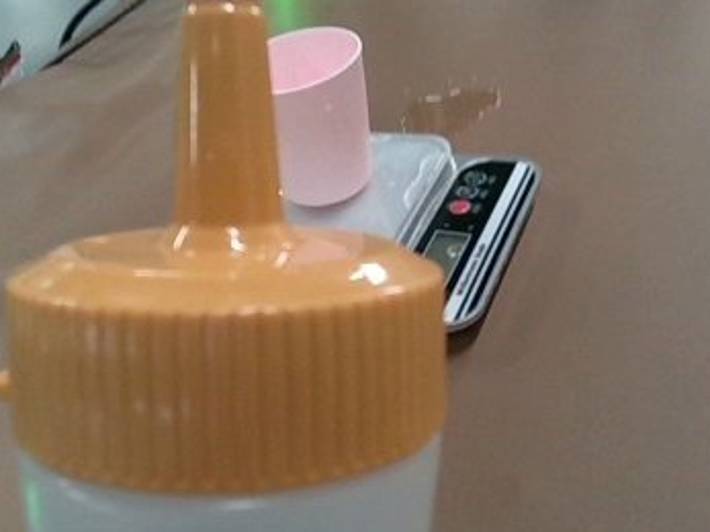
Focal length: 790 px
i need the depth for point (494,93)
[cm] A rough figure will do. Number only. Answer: 60
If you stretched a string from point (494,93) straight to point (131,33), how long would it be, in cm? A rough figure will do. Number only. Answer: 45
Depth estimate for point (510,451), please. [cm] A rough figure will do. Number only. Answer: 36
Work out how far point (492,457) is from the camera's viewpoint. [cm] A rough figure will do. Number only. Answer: 36
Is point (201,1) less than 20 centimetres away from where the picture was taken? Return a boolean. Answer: true
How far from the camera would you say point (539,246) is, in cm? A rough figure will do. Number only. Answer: 46
